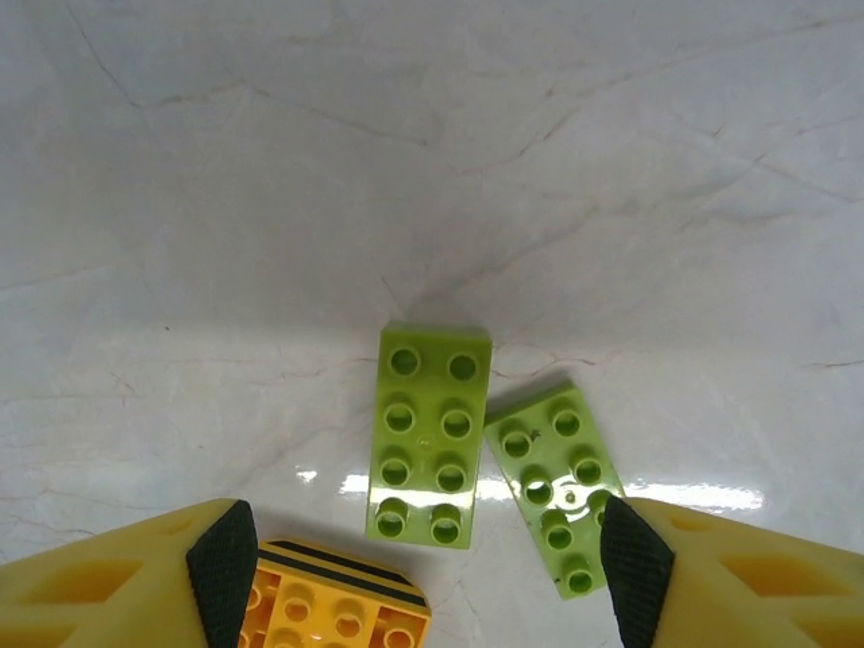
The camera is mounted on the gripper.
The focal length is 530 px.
the green lego at <434, 370> distance along gripper axis:
60 millimetres
hand lateral shift for the green lego at <434, 370>:
2 millimetres to the right
